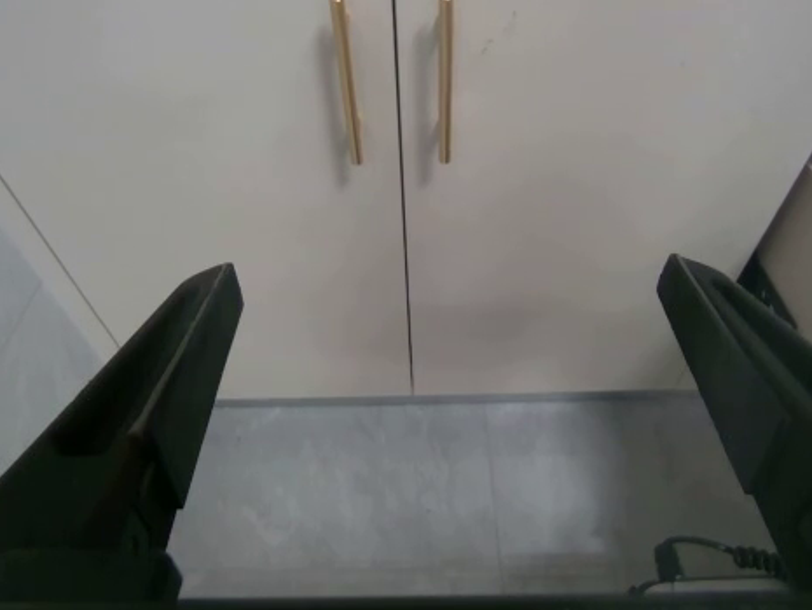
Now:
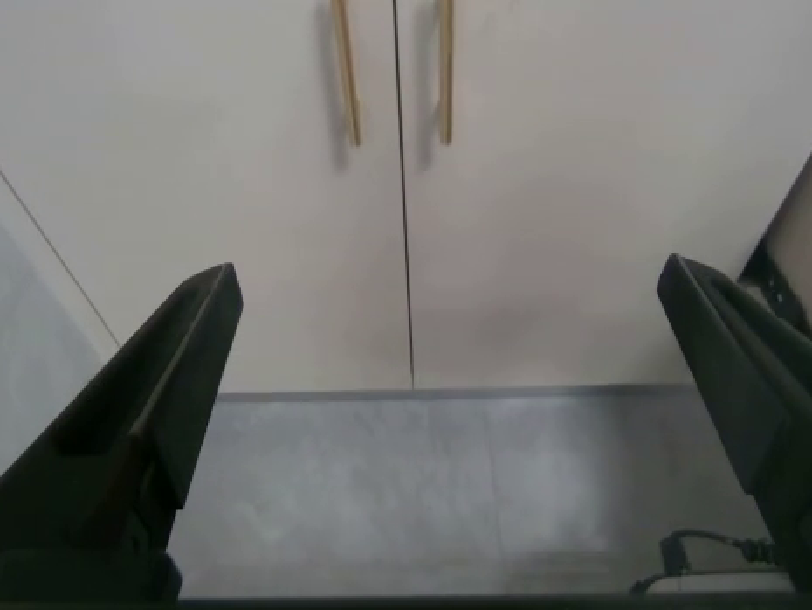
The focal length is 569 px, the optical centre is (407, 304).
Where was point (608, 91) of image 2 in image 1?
[603, 110]
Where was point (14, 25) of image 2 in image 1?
[23, 47]
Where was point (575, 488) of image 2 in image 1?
[572, 492]
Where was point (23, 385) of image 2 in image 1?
[29, 393]
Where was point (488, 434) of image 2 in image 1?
[486, 438]
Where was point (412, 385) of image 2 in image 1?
[412, 390]
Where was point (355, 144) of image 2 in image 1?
[356, 162]
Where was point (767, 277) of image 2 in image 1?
[760, 288]
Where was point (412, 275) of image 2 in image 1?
[412, 285]
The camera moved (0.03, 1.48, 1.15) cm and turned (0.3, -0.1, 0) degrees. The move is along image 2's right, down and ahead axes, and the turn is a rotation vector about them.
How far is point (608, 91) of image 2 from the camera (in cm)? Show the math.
Match in image 1: (603, 110)
Lens distortion: small
With the camera's turn undone = (603, 110) rotated by (-0.3, 0.1, 0) degrees = (604, 113)
Shift in y = 113 − 91 = 22 px
Pixels from centre = 113 − 304 = -191 px
Depth = (focal length × move down − pixels from centre × move ahead) ÷ shift = (569 × 1.48 − (-191) × 1.15) ÷ 22 = (842.12 − (-219.65)) ÷ 22 = 1061.77 ÷ 22 = 48.3 cm
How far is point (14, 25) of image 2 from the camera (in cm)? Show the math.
Match in image 1: (23, 47)
Lens distortion: small
With the camera's turn undone = (23, 47) rotated by (-0.3, 0.1, 0) degrees = (25, 51)
Shift in y = 51 − 25 = 26 px
Pixels from centre = 51 − 304 = -253 px
Depth = (focal length × move down − pixels from centre × move ahead) ÷ shift = (569 × 1.48 − (-253) × 1.15) ÷ 26 = (842.12 − (-290.95)) ÷ 26 = 1133.07 ÷ 26 = 43.6 cm
